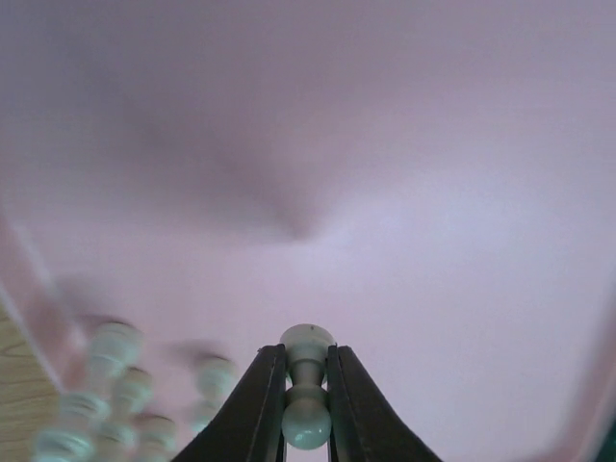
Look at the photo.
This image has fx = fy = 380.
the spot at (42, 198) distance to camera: 116 mm
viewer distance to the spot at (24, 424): 171 mm
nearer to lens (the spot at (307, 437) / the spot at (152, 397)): the spot at (307, 437)
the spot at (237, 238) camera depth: 126 mm
